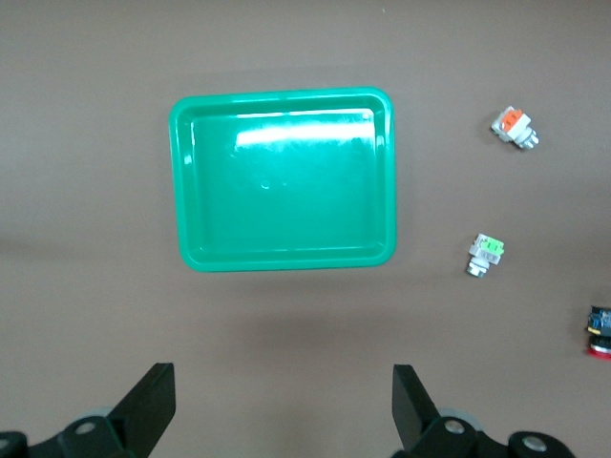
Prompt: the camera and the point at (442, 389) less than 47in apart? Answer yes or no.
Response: yes

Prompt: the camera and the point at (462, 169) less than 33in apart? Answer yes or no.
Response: yes

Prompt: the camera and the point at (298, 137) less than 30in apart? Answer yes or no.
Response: yes

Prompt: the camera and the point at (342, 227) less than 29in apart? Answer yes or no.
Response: yes

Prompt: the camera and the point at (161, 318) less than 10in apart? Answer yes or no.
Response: no

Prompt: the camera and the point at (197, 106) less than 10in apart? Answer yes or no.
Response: no

